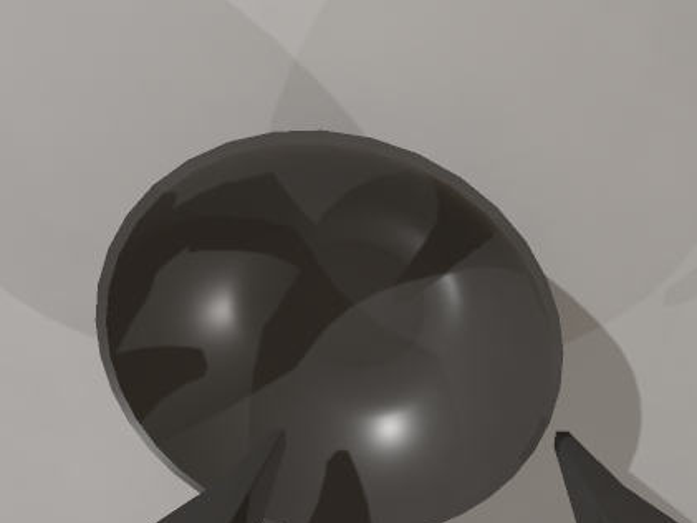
Input: how far left or right do the fingers have to go to be in line with the bowl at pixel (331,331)
Measure in mm. Answer in JSON. Use signs: + is right.
Output: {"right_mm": -35}
Input: Lateral offset, tool tip to the spot at pixel (449,404) in mm? Answer in JSON. Use signs: + is right.
Output: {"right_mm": 11}
Input: At what distance from the camera does the bowl appear in mm? Answer in JSON.
Output: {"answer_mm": 191}
